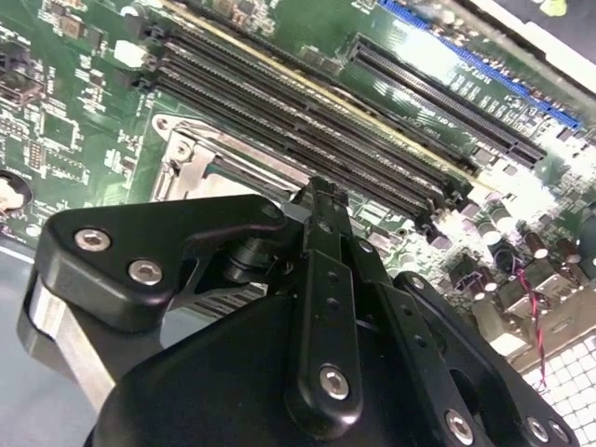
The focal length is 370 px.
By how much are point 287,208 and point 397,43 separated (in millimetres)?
75

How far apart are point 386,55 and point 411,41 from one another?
0.037 ft

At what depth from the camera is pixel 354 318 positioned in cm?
8.1

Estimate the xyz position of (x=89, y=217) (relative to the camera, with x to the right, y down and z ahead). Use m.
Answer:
(-0.042, -0.001, 0.074)

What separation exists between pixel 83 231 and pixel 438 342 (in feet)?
0.301

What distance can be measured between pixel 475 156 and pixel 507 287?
8.1cm

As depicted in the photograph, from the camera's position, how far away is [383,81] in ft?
0.454

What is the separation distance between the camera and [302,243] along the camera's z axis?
4.33 inches

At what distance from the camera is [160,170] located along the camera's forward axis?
17.7cm

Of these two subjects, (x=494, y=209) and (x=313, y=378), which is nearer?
(x=313, y=378)

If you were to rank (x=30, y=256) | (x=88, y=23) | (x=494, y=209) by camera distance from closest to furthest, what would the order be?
1. (x=88, y=23)
2. (x=494, y=209)
3. (x=30, y=256)

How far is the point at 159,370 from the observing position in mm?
58

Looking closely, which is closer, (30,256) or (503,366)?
(503,366)

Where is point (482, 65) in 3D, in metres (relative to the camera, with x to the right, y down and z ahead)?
(0.065, -0.055, 0.128)

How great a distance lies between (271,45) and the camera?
14.2cm

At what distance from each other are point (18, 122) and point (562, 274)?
0.270 meters

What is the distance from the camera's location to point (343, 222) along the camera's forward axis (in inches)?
5.31

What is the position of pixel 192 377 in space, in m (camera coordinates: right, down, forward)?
(-0.017, 0.025, 0.059)

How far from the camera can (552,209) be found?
171 millimetres

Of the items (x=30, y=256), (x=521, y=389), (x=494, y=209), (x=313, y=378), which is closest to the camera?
(x=313, y=378)

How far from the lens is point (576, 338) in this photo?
0.167 m

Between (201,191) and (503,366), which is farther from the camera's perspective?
(201,191)

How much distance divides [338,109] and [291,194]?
4.5cm
